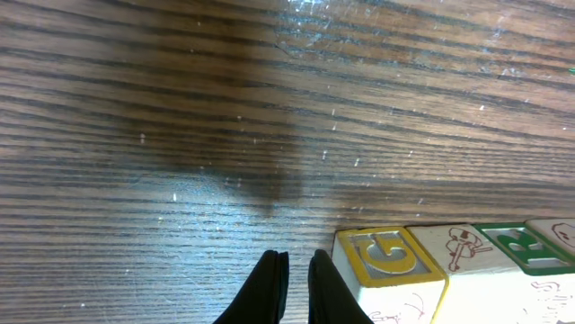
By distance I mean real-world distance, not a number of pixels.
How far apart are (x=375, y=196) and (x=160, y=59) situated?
0.290ft

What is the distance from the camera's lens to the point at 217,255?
0.114 meters

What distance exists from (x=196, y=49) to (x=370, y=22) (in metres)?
0.052

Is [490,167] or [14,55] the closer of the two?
[14,55]

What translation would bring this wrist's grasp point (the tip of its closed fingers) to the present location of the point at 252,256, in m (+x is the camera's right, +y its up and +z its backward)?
(-0.013, -0.004, -0.022)

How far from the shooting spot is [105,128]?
3.43 inches

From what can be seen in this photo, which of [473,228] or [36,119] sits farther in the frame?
[473,228]

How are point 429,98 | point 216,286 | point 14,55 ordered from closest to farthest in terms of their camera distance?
point 14,55, point 429,98, point 216,286

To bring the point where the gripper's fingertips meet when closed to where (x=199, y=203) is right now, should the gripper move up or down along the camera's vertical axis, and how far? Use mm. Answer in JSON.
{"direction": "up", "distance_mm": 19}

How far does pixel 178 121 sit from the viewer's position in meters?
0.090

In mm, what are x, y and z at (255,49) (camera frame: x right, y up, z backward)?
(-10, 33, -84)

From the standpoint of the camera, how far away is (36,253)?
3.99 inches

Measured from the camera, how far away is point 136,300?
0.386ft

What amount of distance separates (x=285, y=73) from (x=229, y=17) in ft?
0.071

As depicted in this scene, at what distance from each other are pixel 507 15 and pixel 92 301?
0.181 meters

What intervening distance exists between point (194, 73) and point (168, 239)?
2.43 inches

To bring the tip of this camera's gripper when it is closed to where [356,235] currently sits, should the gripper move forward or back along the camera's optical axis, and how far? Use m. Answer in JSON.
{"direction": "forward", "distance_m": 0.021}

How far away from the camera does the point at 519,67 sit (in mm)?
100

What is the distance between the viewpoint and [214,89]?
8.7 cm

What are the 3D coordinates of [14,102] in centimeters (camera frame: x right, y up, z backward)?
(-7.6, 1.7, -8.0)

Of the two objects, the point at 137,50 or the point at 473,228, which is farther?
the point at 473,228

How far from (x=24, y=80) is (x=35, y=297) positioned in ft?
0.273

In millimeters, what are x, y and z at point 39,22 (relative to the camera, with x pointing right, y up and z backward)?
(-63, 36, -74)

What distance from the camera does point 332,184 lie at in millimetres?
109

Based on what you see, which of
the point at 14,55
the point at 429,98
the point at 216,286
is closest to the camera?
the point at 14,55

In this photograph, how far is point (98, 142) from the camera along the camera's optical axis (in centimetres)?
8.9

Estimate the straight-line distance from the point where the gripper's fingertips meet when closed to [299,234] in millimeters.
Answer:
22
